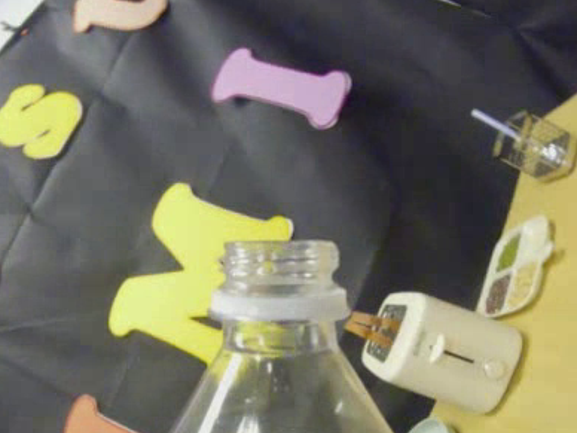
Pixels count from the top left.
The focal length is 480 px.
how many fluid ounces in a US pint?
16 fluid ounces

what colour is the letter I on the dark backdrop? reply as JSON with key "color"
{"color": "purple"}

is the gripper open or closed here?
Can't tell, no gripper fingers are visible in this photo.

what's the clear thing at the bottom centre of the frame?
It's the neck and shoulders of a clear, uncapped bottle.

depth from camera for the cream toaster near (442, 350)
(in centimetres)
51.7 centimeters

